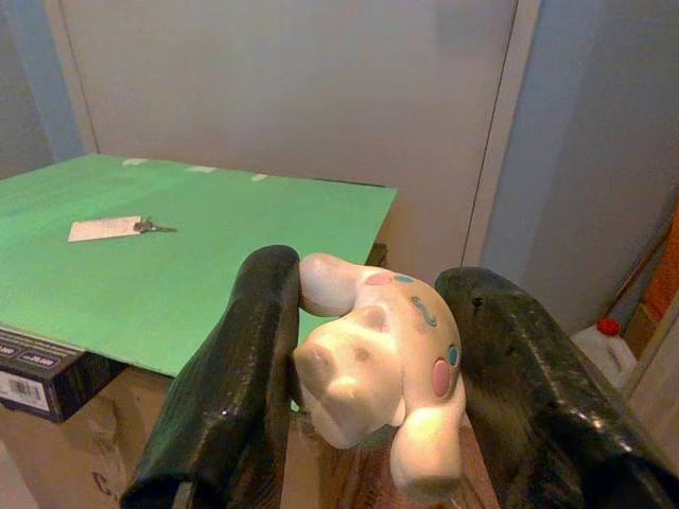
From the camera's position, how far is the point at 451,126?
0.800 metres

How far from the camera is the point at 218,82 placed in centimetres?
85.4

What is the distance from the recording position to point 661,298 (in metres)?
0.748

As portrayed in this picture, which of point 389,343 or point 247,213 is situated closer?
point 389,343

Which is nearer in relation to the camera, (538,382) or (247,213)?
(538,382)

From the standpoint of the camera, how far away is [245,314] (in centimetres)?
6.9

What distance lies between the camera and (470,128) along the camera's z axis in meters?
0.795

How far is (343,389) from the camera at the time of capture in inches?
2.79

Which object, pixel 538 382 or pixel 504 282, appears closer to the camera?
pixel 538 382

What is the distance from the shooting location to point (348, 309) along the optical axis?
0.302 ft

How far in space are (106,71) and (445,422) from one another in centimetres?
104.5

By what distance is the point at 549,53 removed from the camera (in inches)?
28.09

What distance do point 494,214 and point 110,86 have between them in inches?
33.05

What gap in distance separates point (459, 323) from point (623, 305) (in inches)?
36.43

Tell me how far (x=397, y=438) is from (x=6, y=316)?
1.387 ft

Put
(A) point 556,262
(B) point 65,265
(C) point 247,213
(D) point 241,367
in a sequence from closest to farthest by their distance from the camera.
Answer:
(D) point 241,367 → (B) point 65,265 → (C) point 247,213 → (A) point 556,262

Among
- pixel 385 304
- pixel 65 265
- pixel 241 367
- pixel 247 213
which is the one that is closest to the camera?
pixel 241 367

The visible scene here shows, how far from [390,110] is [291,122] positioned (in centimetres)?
19.9

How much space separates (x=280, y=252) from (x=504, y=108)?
0.774 m

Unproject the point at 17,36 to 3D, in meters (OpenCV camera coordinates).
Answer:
(-0.657, -0.435, 0.877)

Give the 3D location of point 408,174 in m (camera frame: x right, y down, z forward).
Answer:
(0.136, -0.150, 0.854)

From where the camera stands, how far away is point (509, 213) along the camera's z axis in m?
0.839

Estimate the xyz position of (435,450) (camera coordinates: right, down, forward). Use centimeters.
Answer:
(1.6, 3.3, 7.1)
